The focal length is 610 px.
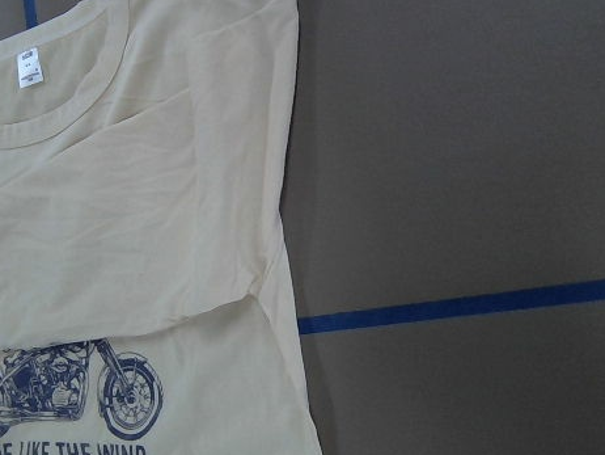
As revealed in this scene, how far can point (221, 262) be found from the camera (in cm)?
34.7

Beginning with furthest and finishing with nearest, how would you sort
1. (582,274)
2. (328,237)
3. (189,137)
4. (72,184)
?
(72,184), (189,137), (328,237), (582,274)

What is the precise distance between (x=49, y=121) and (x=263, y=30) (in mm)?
172

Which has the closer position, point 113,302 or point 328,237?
point 328,237

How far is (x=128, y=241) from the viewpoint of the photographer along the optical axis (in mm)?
392

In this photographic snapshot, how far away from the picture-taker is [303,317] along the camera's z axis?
35.7 cm

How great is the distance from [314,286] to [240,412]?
89mm

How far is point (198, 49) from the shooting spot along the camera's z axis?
0.36 metres

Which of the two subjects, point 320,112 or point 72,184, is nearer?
point 320,112

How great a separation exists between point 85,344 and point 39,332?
0.03 metres

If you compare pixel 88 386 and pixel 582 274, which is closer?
pixel 582 274

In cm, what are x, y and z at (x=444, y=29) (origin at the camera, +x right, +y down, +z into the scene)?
(7.7, -10.7, 33.0)

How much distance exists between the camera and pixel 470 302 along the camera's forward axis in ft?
1.07

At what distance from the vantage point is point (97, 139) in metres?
0.40

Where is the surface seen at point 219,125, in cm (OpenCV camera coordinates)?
(-4.9, -6.1, 35.4)

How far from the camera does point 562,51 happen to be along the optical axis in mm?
312

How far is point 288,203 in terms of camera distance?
14.18 inches

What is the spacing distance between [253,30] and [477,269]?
18.9cm

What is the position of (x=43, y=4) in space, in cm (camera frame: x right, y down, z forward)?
(-18.6, -16.0, 42.0)

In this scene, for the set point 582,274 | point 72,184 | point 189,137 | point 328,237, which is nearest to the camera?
point 582,274

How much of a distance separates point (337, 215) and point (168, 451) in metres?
0.18

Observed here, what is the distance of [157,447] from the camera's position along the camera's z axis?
1.240 ft

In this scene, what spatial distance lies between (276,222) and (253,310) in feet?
0.18
